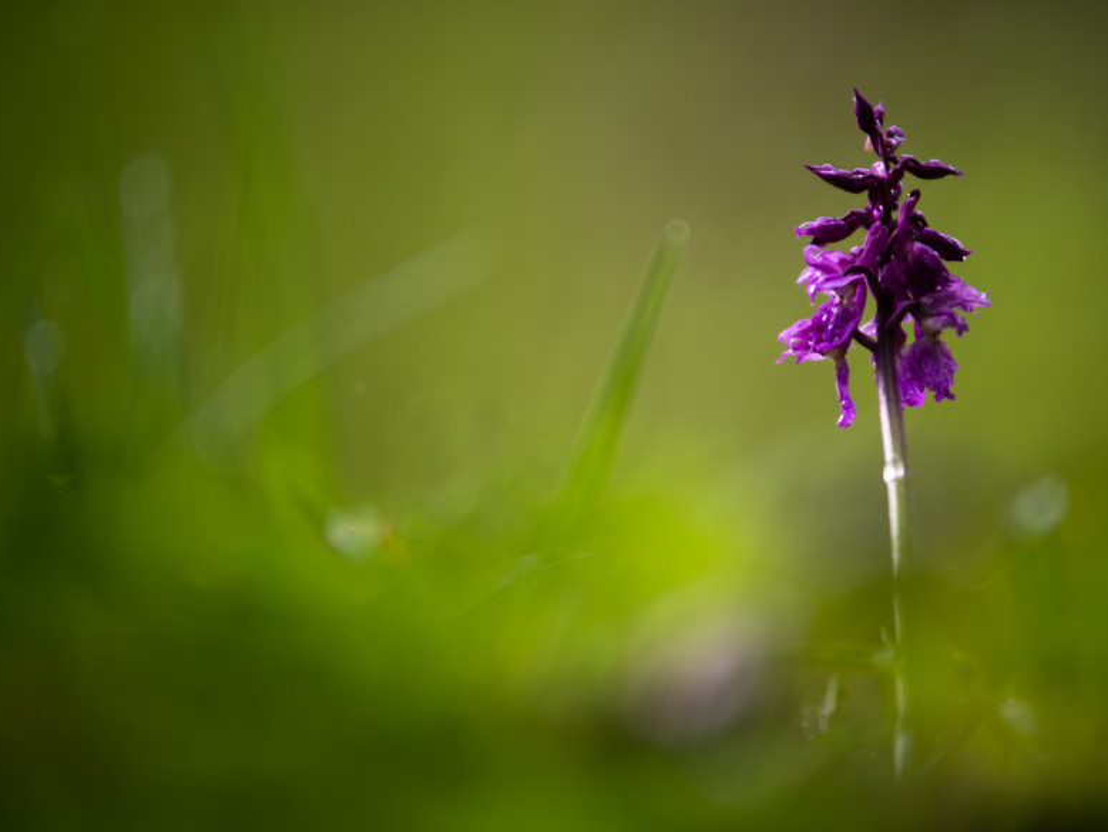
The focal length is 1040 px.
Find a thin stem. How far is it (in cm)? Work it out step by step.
Position in the image: (893, 522)
Opposite edges: (885, 295), (902, 770)
Apparent span = sqrt((902 - 885)^2 + (770 - 295)^2) = 475 px
True span: about 8.1 cm
Distance = focal length * true span / apparent span = 1040 * 8.1 / 475 = 17.7 cm
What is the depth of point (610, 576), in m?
0.193
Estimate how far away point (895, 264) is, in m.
0.195
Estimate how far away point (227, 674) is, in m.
0.121
